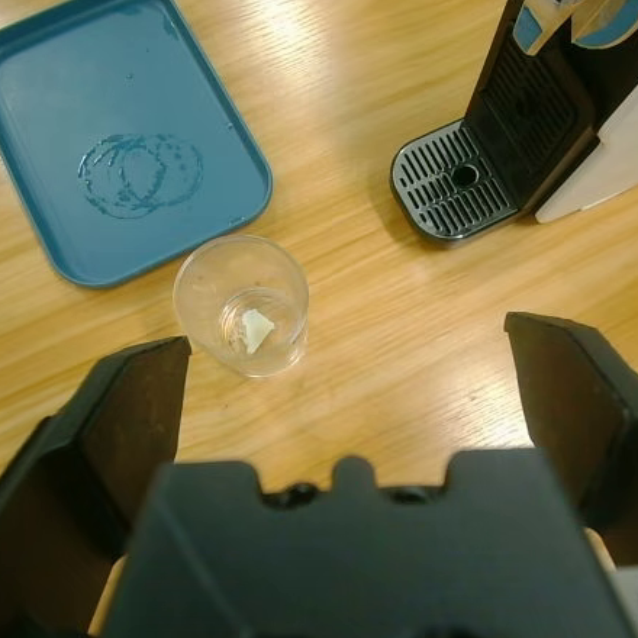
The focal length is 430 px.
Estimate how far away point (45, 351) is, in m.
0.30
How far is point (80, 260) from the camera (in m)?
0.31
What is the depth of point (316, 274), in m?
0.32
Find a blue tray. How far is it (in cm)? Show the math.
Position in the image: (116, 134)
Opposite edges: (12, 178), (219, 81)
Span in pixels = sqrt((219 - 12)^2 + (178 - 81)^2) = 229 px
True span ≈ 17.2 cm
Depth = focal length * true span / span in pixels = 430 * 17.2 / 229 = 32.3 cm
